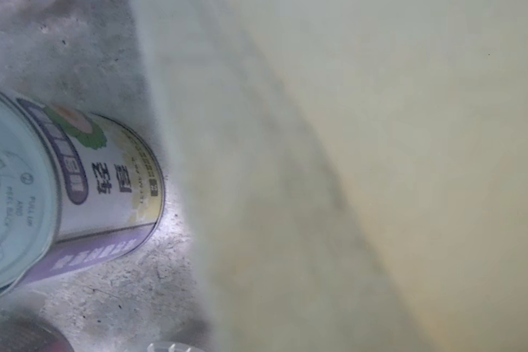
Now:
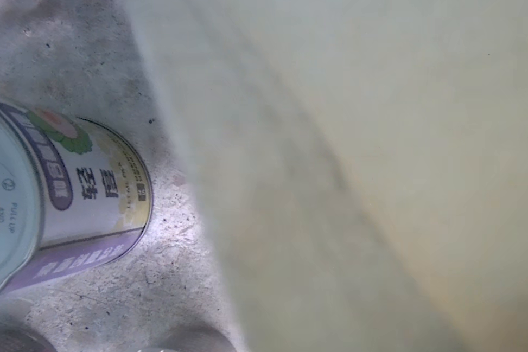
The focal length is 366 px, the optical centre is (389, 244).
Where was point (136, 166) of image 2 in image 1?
[149, 162]
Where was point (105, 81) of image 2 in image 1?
[119, 77]
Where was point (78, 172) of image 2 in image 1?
[94, 167]
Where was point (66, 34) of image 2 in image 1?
[81, 31]
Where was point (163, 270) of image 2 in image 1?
[174, 265]
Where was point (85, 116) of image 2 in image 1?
[99, 112]
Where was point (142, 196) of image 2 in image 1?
[154, 192]
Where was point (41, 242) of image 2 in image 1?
[58, 235]
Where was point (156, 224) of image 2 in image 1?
[168, 219]
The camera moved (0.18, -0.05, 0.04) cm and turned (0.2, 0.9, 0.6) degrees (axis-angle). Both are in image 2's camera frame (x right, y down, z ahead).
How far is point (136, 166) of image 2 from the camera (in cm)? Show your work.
In image 1: (149, 162)
Lens distortion: small
Without the rotation = (149, 162) rotated by (-0.2, -0.9, -0.6) degrees = (140, 165)
Shift in x = 140 - 136 = 4 px, too small to triangulate
Estimated depth: about 19.0 cm
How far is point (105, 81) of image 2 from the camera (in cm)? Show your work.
In image 1: (119, 77)
Lens distortion: small, but non-square pixels can throw off triangulation
Estimated depth: about 18.8 cm
